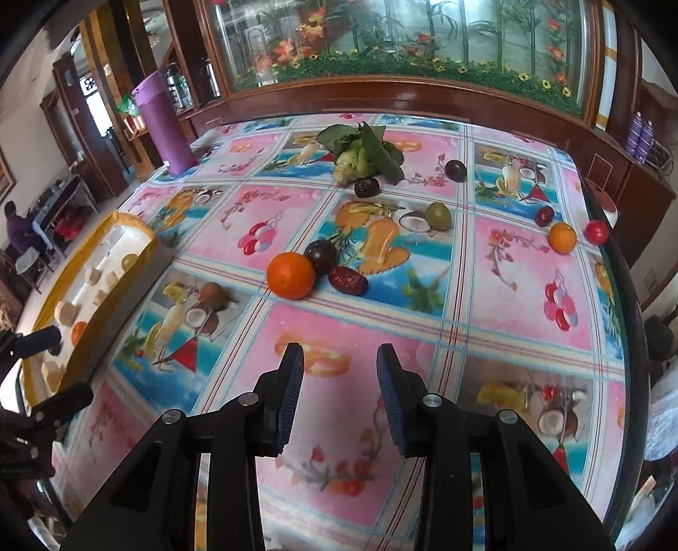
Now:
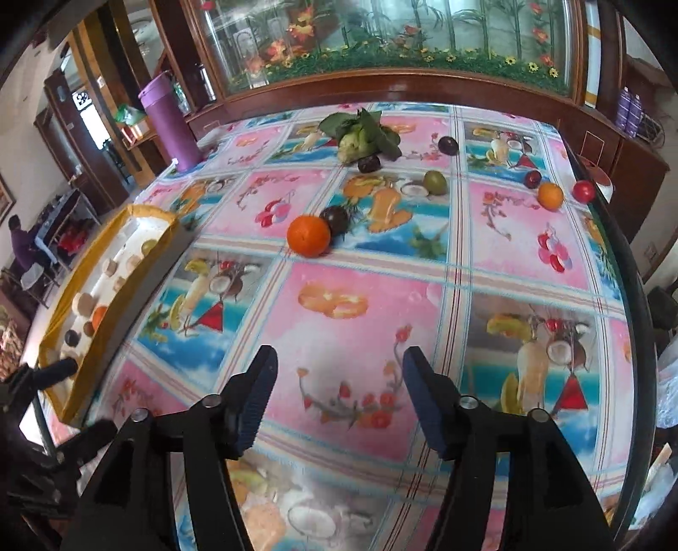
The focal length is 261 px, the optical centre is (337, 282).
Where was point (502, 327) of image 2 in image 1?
[494, 396]
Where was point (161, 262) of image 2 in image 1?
[140, 280]
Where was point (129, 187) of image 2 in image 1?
[129, 177]
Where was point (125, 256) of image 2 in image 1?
[108, 266]
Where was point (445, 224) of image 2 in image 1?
[446, 269]
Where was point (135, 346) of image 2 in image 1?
[112, 370]
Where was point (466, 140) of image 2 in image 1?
[475, 164]
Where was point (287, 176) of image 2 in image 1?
[276, 194]
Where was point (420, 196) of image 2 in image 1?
[421, 230]
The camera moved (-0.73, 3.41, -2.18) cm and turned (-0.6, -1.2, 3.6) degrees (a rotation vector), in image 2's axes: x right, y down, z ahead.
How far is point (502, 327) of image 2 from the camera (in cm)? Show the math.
Same point in image 1: (494, 396)
Lens distortion: too large to triangulate
Depth ≈ 15.5 cm
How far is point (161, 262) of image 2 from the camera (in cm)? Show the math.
Same point in image 1: (140, 280)
Lens distortion: too large to triangulate
Depth ≈ 23.9 cm
